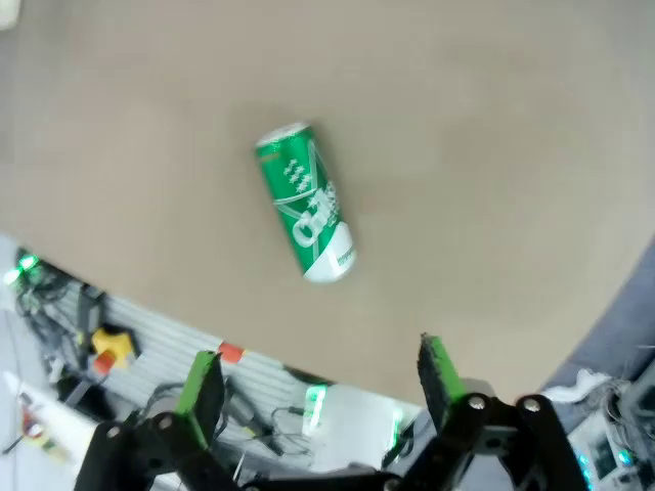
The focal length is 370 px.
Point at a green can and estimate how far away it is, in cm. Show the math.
Pixel: (305, 217)
Opposite edges: (279, 215), (336, 193)
Apparent size = √((336 - 279)² + (215 - 193)²) = 61 px
Physical size ≈ 5.1 cm
Distance = focal length × physical size / apparent size = 370 × 5.1 / 61 = 30.9 cm
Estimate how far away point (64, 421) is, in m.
0.802
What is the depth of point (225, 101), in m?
0.301
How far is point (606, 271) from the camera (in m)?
0.313
